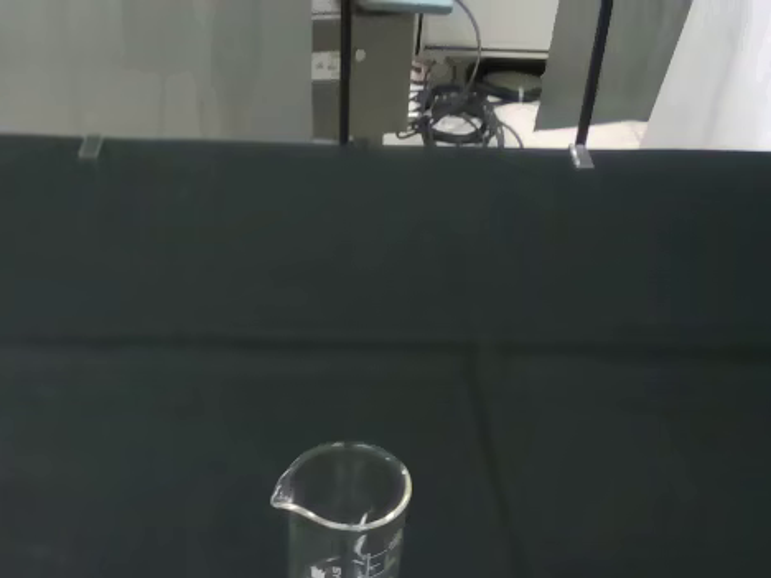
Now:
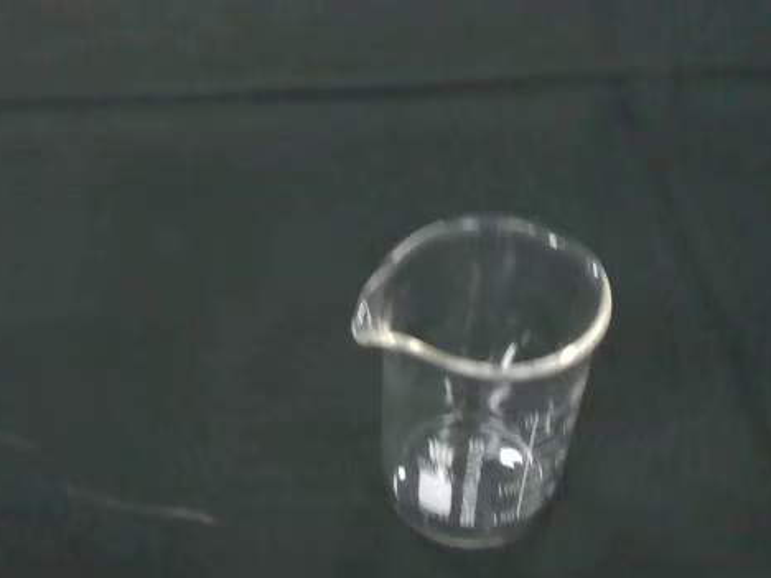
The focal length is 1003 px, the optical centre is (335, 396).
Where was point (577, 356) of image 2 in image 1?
[393, 518]
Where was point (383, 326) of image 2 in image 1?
[288, 501]
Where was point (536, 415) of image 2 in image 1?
[369, 554]
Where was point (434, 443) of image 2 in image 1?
[314, 569]
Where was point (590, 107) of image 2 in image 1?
[447, 363]
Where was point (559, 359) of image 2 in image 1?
[384, 520]
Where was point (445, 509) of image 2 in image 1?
out of view
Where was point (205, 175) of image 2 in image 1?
[191, 392]
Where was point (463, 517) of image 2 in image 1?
out of view
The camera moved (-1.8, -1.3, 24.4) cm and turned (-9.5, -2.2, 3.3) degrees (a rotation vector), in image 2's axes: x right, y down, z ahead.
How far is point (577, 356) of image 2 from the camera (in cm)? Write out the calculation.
Match in image 1: (393, 518)
Lens distortion: small
With the camera's turn undone = (393, 518) rotated by (9.5, 2.2, -3.3) degrees = (433, 347)
Disparity in x = 433 − 577 = -144 px
Pixels from centre = 433 − 335 = 98 px
Depth = (focal length × move right − pixels from centre × move ahead) / disparity = (1003 × (-1.8) − 98 × 24.4) / (-144) = (-1805.4 − 2391.2) / (-144) = -4196.6 / (-144) = 29.1 cm
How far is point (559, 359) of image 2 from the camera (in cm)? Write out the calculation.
Match in image 1: (384, 520)
Lens distortion: small
With the camera's turn undone = (384, 520) rotated by (9.5, 2.2, -3.3) degrees = (425, 349)
Disparity in x = 425 − 559 = -134 px
Pixels from centre = 425 − 335 = 90 px
Depth = (focal length × move right − pixels from centre × move ahead) / disparity = (1003 × (-1.8) − 90 × 24.4) / (-134) = (-1805.4 − 2196) / (-134) = -4001.4 / (-134) = 29.9 cm
